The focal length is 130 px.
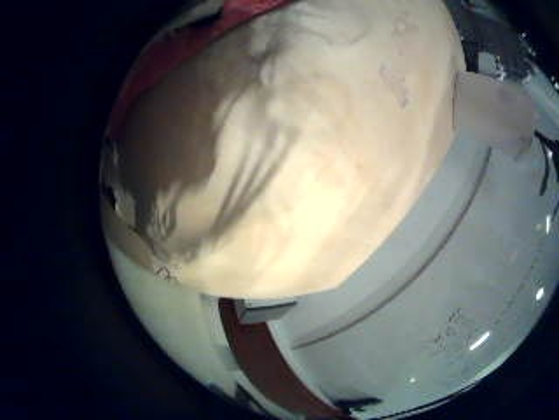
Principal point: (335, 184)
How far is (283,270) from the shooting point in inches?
5.89

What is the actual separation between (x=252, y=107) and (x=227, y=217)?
0.081 meters

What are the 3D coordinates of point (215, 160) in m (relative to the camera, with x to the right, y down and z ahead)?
(-0.073, -0.015, 0.062)

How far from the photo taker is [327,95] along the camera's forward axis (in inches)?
3.16

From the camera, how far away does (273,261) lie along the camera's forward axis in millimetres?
131

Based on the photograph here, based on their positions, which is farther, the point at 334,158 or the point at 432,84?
the point at 432,84

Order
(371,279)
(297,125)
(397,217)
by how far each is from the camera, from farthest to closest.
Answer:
(371,279), (397,217), (297,125)

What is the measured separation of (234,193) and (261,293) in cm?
18.7

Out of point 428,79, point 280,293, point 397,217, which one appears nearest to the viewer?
point 428,79

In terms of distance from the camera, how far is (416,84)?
11.7 cm

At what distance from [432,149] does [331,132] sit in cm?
23.7

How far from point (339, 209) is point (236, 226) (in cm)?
10.4

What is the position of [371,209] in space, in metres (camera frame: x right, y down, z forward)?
(0.053, 0.035, 0.186)

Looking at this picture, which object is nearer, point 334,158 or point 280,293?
point 334,158

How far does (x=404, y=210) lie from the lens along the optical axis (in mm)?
284

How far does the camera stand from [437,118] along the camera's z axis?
18.0 centimetres

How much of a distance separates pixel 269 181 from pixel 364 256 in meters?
0.290

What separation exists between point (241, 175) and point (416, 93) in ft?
0.657

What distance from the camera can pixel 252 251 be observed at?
108mm

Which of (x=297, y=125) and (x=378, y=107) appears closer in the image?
(x=297, y=125)

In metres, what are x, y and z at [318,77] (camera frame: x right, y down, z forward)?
(-0.011, -0.070, 0.071)

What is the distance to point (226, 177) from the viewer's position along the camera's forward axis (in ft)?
0.230

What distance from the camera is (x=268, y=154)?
8.0 cm
